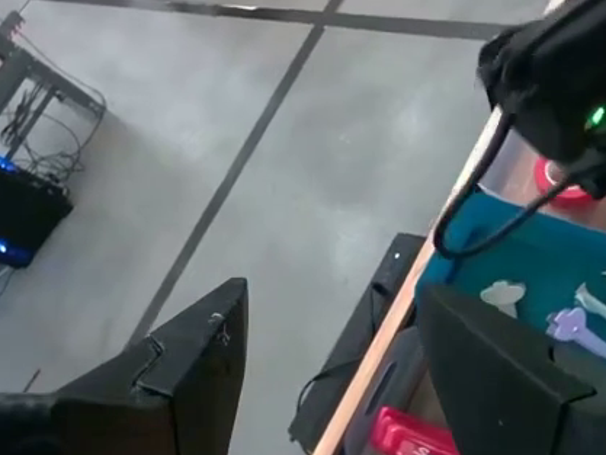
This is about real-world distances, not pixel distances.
> How far off is pixel [262, 82] from pixel [327, 55]? Reply in plain English.
About 0.34 m.
> What distance separates pixel [218, 45] from the camera? Reply in plain English.
I'd say 2.50 m.
> Checking: how far is pixel [327, 55] from my camera right now? Reply in plain English.
About 2.05 m.
> What's the z-distance of pixel [329, 51] from the camera? Reply in plain English.
It's roughly 2.05 m from the lens.
